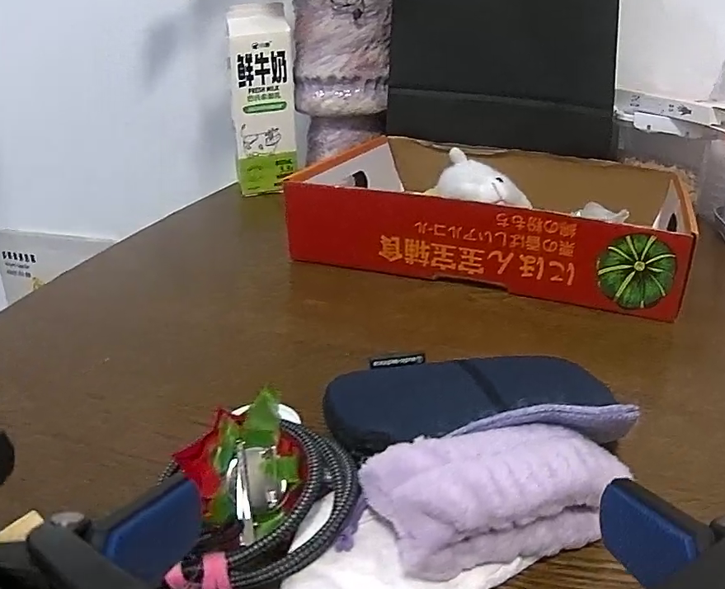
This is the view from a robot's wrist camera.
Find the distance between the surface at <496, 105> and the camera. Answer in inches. ~25.0 in
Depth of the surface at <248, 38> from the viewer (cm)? ~65.9 cm
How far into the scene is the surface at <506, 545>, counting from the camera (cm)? ~20.5 cm
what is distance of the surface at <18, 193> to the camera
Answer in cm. ~114.7 cm
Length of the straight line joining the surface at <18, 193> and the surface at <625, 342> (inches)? ~47.7 in
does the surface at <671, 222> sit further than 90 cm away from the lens no
